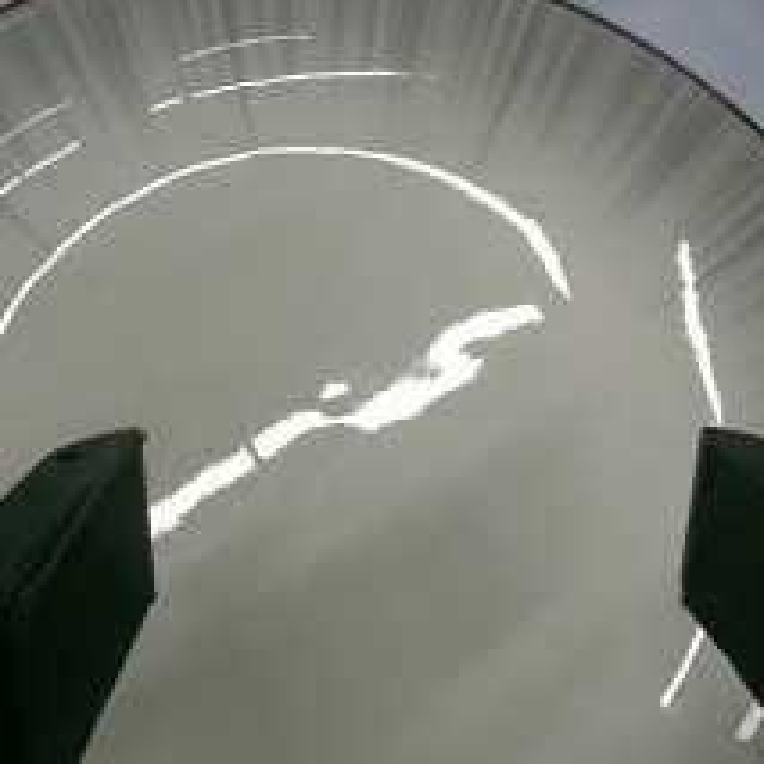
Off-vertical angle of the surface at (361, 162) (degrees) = 69
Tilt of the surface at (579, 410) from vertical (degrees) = 84
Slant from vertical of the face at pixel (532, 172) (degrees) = 51
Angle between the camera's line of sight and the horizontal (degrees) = 64
